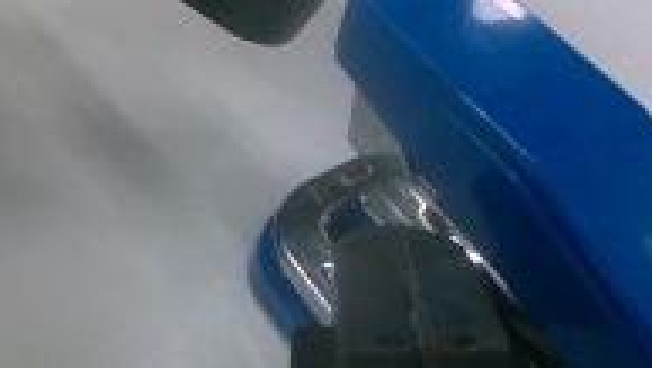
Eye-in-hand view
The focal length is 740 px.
So how far away from us is the spot at (407, 332) in this picture in centimeters? Reply in plain English.
About 7.7 cm.

What is the distance between the camera and the spot at (241, 150) in centimeters? Reply in plain English.
About 17.0 cm from the camera.

Estimate the depth separation of the spot at (86, 45) relative to the spot at (596, 214). Answer in centimeters. Reply in plain English.
Close to 10.3 cm.

Quick one: depth of the spot at (380, 79) in centimeters? Reply in plain English.
Roughly 11.0 cm from the viewpoint.

